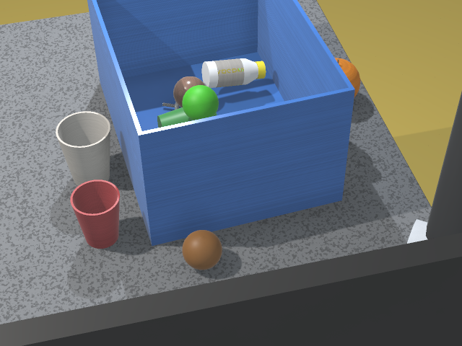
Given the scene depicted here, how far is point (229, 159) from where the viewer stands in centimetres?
117.2

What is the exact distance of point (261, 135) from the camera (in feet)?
3.804

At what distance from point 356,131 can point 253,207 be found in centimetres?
26.8

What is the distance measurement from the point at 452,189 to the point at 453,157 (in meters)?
0.038

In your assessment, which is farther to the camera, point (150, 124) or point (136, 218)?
point (150, 124)

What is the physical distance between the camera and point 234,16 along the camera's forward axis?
1500 mm

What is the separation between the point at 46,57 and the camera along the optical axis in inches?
61.93

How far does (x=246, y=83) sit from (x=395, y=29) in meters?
1.725

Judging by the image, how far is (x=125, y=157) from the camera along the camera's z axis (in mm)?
1356

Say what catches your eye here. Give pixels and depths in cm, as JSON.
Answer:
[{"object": "ball", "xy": [200, 102], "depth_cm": 129.7}, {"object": "cup", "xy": [97, 202], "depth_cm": 124.9}]

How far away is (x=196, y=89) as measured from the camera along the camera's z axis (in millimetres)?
1306

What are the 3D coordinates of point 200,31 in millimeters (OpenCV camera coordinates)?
(-54, -250, 1501)

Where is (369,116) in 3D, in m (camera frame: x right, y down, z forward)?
(0.236, -0.096, 1.445)

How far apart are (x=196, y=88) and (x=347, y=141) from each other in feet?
0.825

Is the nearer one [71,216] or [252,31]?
[71,216]

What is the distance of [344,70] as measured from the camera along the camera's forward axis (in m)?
1.417

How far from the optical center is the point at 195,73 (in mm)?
1529

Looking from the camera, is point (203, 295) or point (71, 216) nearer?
point (203, 295)
